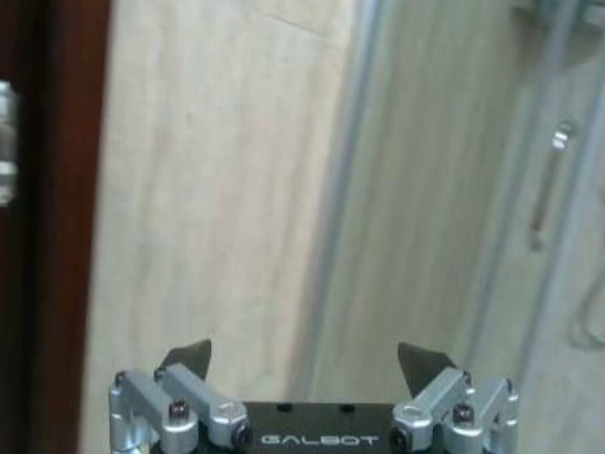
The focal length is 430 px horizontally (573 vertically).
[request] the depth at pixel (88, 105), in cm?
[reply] 63.8 centimetres
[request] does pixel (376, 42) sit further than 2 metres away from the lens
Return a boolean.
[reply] false
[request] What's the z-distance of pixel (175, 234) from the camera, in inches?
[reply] 31.7 inches
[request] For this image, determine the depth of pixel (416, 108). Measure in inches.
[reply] 33.6 inches
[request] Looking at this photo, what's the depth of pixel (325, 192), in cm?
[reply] 99.4 centimetres
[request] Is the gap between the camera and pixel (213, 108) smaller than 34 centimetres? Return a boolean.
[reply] false
